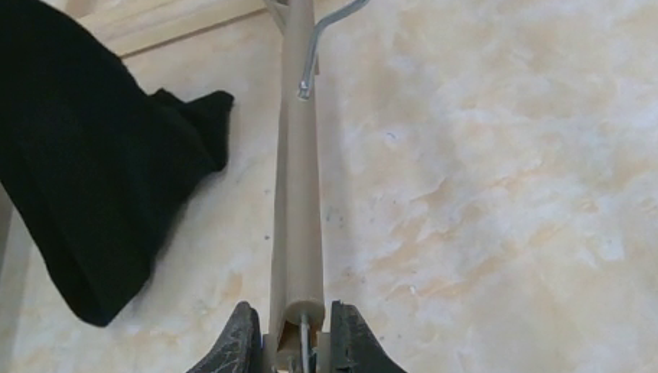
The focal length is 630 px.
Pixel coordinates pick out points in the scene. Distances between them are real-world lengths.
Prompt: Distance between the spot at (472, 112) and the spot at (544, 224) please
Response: 3.6 in

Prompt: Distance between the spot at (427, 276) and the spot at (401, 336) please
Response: 1.4 in

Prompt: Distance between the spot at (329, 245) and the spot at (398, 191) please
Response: 2.1 in

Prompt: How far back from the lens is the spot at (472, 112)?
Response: 15.4 in

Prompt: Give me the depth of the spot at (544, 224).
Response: 13.3 in

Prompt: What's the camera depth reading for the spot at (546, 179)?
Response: 13.8 in

